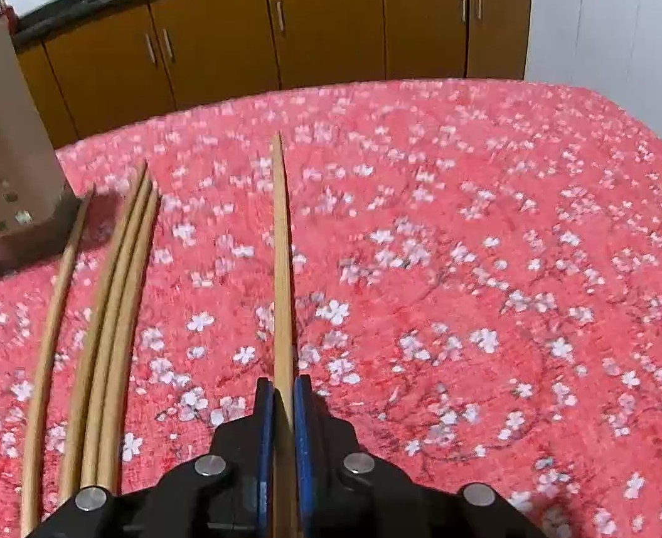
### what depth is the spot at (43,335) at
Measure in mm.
146

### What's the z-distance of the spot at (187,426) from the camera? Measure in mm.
121

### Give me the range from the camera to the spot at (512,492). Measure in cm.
10.1

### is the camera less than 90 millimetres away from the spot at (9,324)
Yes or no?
no

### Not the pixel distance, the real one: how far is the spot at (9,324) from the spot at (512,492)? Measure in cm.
24.1

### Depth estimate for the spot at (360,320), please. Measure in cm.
15.2

